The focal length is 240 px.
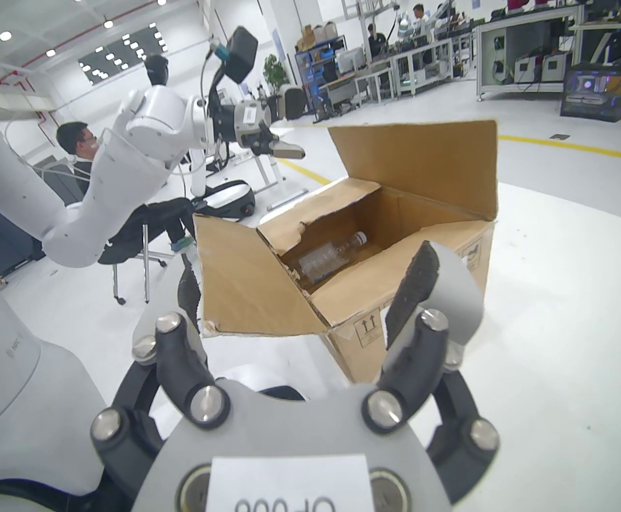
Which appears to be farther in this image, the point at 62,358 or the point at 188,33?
the point at 188,33

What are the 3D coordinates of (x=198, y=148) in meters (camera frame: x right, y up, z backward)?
(-0.188, 0.177, -0.373)

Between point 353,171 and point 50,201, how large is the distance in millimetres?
566

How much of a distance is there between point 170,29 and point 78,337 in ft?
21.102

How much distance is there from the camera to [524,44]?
2340 millimetres

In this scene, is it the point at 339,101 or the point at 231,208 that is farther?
the point at 339,101

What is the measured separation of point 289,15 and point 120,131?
580.9 cm

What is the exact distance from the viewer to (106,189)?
0.367 metres

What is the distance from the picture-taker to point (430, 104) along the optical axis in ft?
11.414

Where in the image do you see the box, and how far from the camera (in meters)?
(413, 159), 0.314 meters

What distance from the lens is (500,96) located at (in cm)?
281.0

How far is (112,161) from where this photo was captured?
339mm

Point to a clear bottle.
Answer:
(330,254)

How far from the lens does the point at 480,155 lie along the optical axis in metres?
0.234

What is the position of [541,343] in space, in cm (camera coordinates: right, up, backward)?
(30.4, -11.6, -30.0)

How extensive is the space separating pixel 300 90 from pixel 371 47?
17.230 feet

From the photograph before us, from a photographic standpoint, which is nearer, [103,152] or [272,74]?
[103,152]

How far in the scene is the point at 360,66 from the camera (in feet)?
13.744

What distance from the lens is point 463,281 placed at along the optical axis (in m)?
0.081
